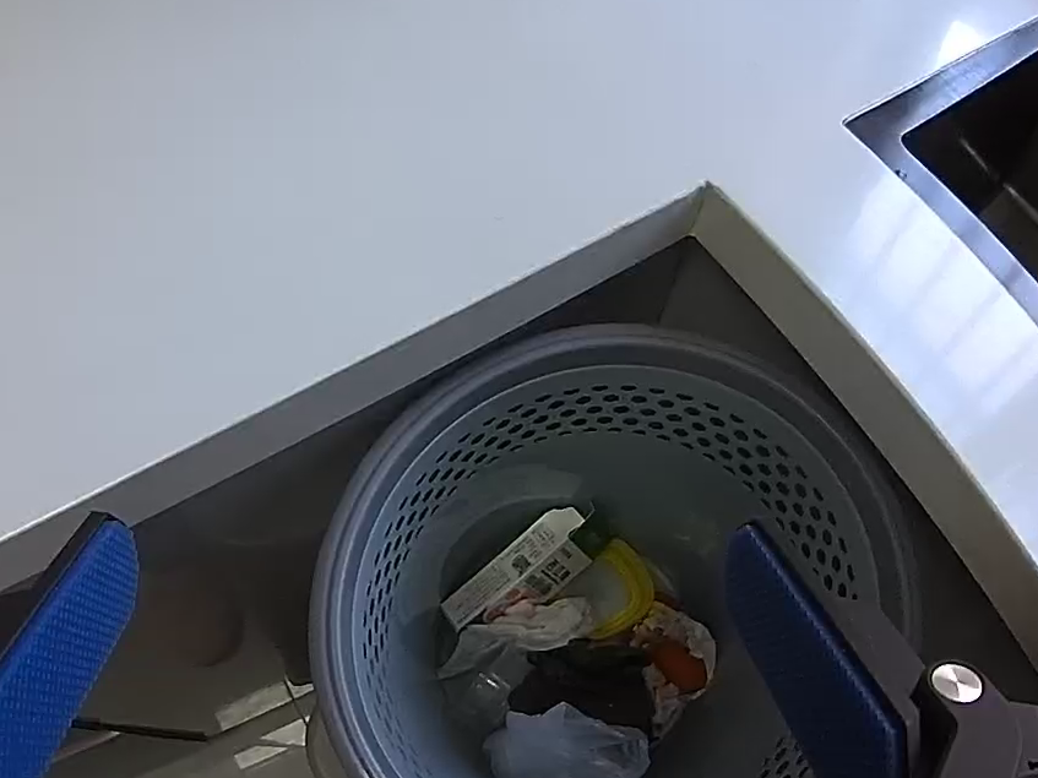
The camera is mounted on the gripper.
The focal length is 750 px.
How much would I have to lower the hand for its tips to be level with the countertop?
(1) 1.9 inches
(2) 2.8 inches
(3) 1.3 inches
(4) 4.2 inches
4
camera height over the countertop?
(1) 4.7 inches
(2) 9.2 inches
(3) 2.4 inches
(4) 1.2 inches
2
